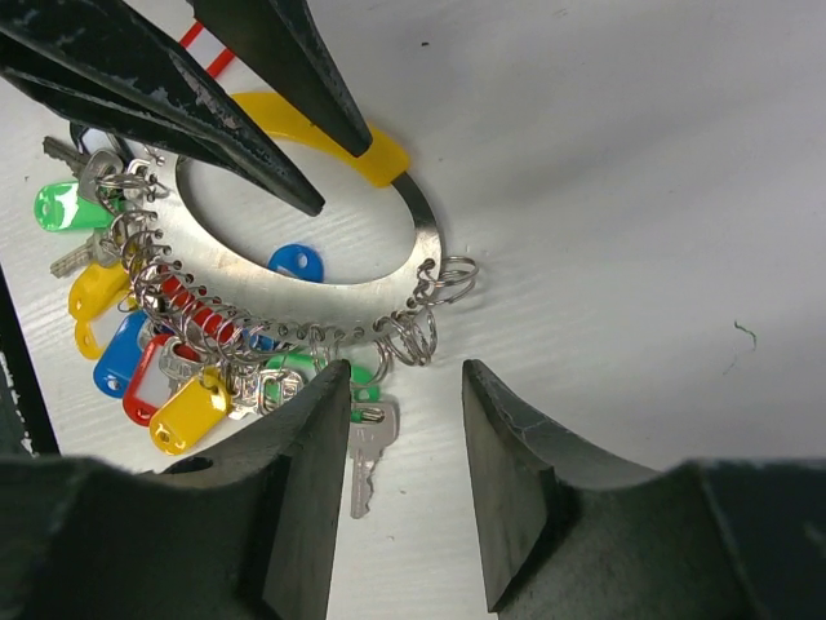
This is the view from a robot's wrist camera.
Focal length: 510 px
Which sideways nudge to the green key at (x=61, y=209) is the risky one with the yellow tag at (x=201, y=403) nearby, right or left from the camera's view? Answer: right
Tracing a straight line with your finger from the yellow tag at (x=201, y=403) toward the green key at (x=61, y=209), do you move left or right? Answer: left
